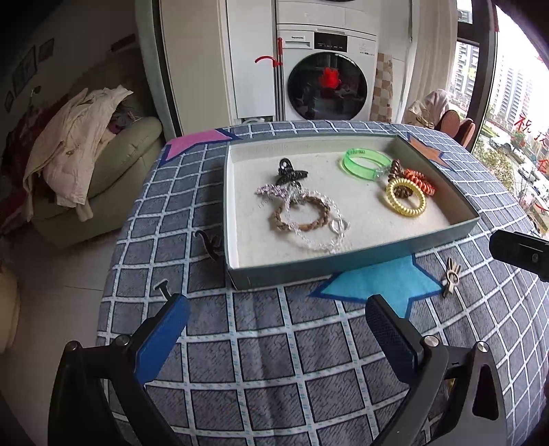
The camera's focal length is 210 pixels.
In this image, the depth of pixel (200, 74) is roughly seven hundred one millimetres.
The straight-line distance between pixel (252, 387) and pixel (261, 231) is one hundred forty-four millimetres.
Of pixel (178, 175) and pixel (437, 149), nearest the camera position is pixel (178, 175).
From the viewpoint of this photo, pixel (304, 410) is one hundred seven millimetres away.
The distance from the camera to pixel (252, 387) comes out to one hundred twenty millimetres.
The distance from pixel (131, 147) to pixel (200, 74) is four hundred forty-three millimetres.
The segment joining pixel (304, 410) and pixel (437, 149) has a length of five hundred forty millimetres.
